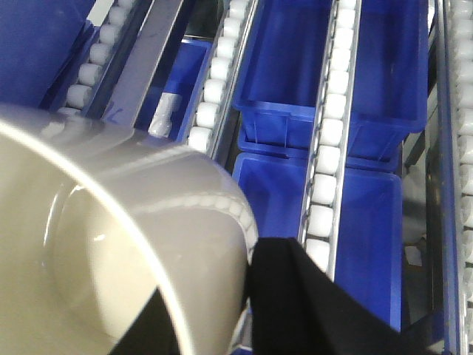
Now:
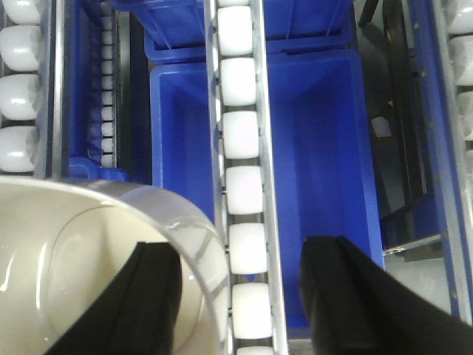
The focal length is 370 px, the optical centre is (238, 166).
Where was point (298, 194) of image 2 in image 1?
hidden
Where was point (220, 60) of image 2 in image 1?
[318, 146]
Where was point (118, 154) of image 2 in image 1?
hidden
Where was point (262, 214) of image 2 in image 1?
[328, 238]
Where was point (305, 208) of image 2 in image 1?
hidden
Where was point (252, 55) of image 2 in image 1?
[338, 148]
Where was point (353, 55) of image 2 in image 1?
[397, 179]
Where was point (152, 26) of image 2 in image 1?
[251, 124]
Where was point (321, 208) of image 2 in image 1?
hidden
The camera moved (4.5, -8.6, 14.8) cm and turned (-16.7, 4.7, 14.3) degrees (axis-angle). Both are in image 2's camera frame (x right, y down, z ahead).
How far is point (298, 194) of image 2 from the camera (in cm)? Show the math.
Same point in image 1: hidden, so can't triangulate
Estimated depth ≈ 73.3 cm
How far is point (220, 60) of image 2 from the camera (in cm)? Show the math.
Same point in image 1: (318, 146)
Lens distortion: small
Without the rotation = (318, 146) rotated by (16.7, -4.7, -14.3) degrees = (269, 18)
Shift in x = 269 - 220 = 49 px
Pixels from centre = 269 - 238 = 31 px
Depth = (focal length × move right - pixels from centre × move ahead) / shift = (370 × 4.5 - 31 × 14.8) / 49 = (1665 - 458.8) / 49 = 1206.2 / 49 = 24.6 cm
